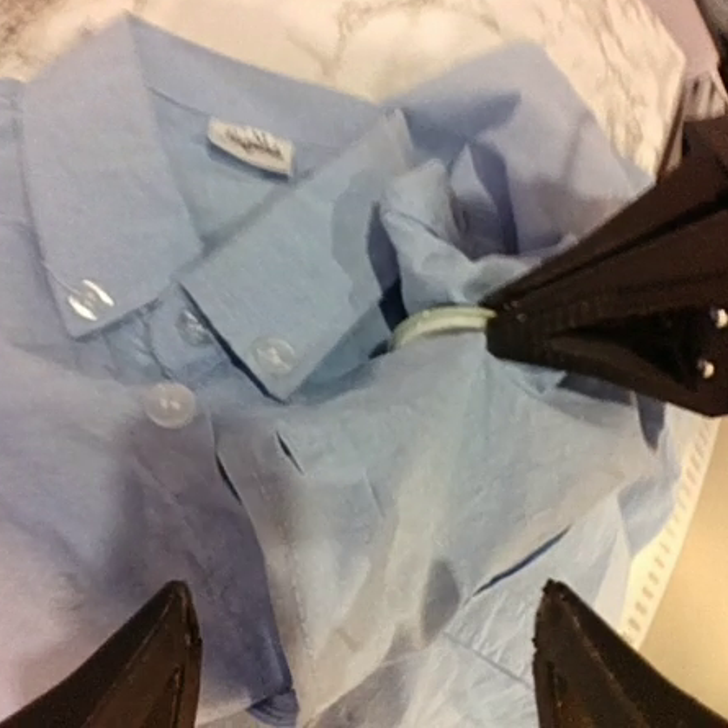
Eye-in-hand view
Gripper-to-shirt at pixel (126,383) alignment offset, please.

7.1 cm left / 0.6 cm up.

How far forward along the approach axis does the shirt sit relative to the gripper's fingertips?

~7.2 cm.

